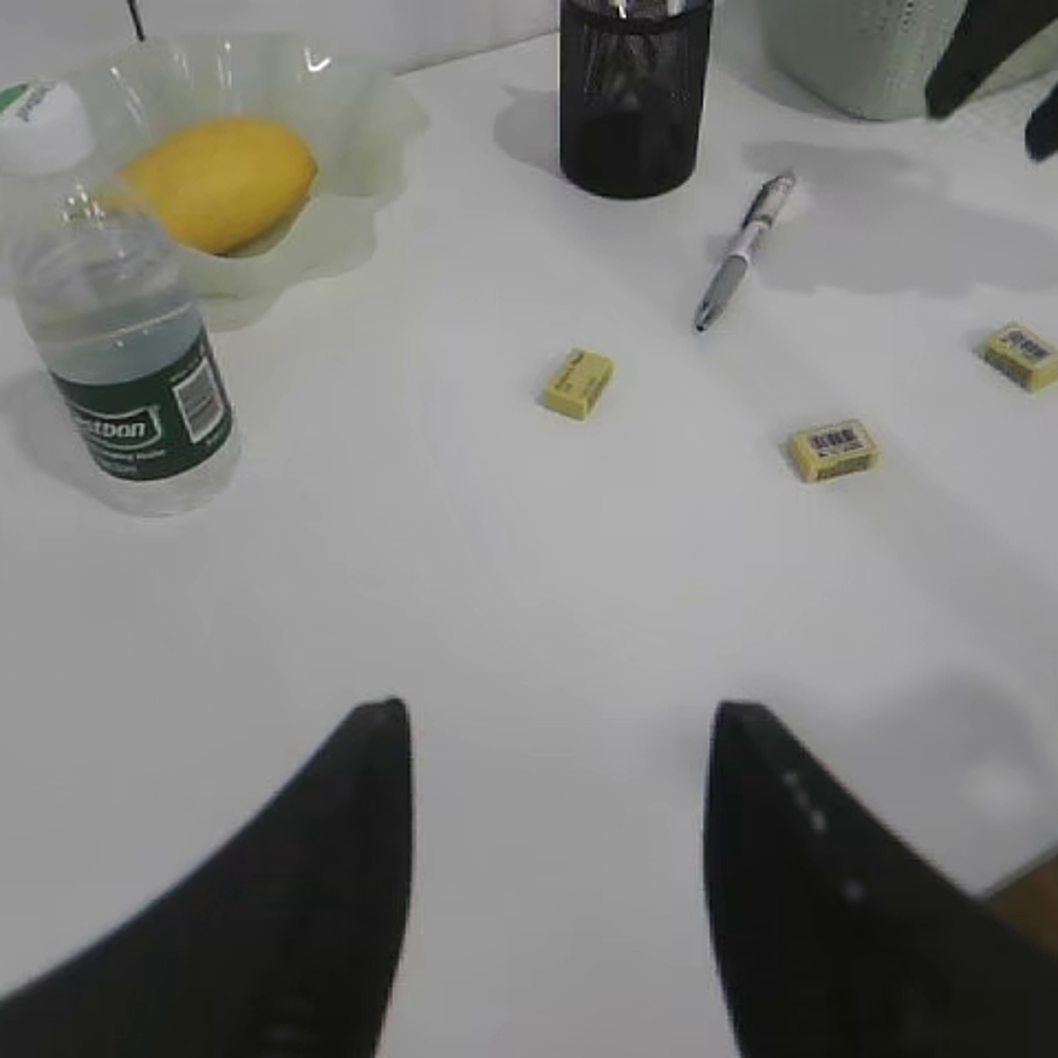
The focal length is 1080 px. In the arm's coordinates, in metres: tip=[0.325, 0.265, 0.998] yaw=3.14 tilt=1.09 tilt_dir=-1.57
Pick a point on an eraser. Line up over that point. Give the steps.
Eraser: pixel (832, 450)
Spot straight below the gripper: below the image
Gap right in the image ≈ 0.119 m
Gap up in the image ≈ 0.255 m
Image right, in the arm's axes = (cos(yaw), sin(yaw)) = (cos(3.14), sin(3.14)) = (-1.000, 0.002)
Image up, in the arm's axes = (-sin(yaw), cos(yaw)) = (-0.002, -1.000)
Move = gap right · image right + gap up · image up = 0.119 · (-1.000, 0.002) + 0.255 · (-0.002, -1.000) = (-0.120, -0.255) m
Goal = tip + move = (0.325, 0.265) + (-0.120, -0.255) = (0.205, 0.010) m
Distance to move = √((-0.120)² + (-0.255)²) = 0.282 m
Lined up before the move (within 0.02 m)? 0.282 ≥ 0.02, so no
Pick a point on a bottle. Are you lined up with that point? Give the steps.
Bottle: pixel (87, 263)
Spot straight below the gripper: below the image
Gap right in the image ≈ -0.156 m
Gap up in the image ≈ 0.246 m
Image right, in the arm's axes = (cos(yaw), sin(yaw)) = (cos(3.14), sin(3.14)) = (-1.000, 0.002)
Image up, in the arm's axes = (-sin(yaw), cos(yaw)) = (-0.002, -1.000)
Move = gap right · image right + gap up · image up = -0.156 · (-1.000, 0.002) + 0.246 · (-0.002, -1.000) = (0.156, -0.246) m
Goal = tip + move = (0.325, 0.265) + (0.156, -0.246) = (0.481, 0.019) m
Distance to move = √(0.156² + (-0.246)²) = 0.291 m
Lined up (within 0.02 m)? 0.291 ≥ 0.02, so no
